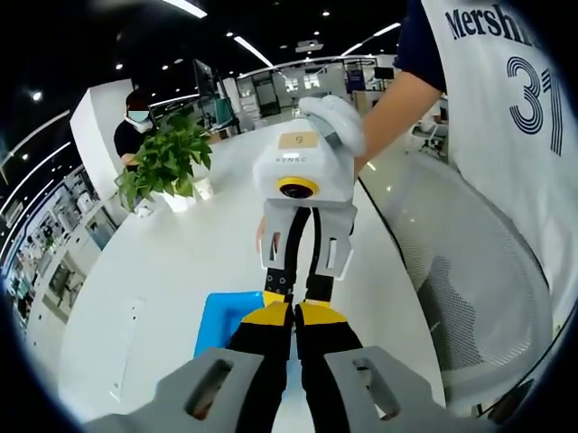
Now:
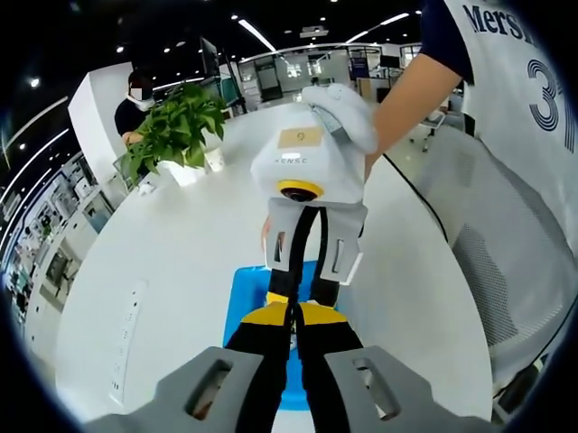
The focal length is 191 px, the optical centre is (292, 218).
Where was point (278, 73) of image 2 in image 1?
[276, 88]
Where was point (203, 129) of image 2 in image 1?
[191, 160]
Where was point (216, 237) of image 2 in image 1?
[200, 264]
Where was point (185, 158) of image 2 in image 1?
[175, 188]
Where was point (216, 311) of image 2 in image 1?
[196, 327]
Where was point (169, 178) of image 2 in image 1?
[163, 204]
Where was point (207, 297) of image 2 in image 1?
[190, 315]
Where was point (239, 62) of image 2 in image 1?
[237, 78]
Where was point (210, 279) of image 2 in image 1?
[194, 301]
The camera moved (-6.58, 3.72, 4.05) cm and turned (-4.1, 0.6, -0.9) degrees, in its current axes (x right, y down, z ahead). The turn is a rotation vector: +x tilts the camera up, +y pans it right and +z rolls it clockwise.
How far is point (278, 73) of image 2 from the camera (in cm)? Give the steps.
Same point in image 1: (276, 88)
Lens distortion: too large to triangulate
Estimated depth ≈ 453.4 cm
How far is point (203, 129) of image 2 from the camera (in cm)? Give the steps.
Same point in image 1: (191, 160)
Lens distortion: too large to triangulate
Estimated depth ≈ 52.6 cm
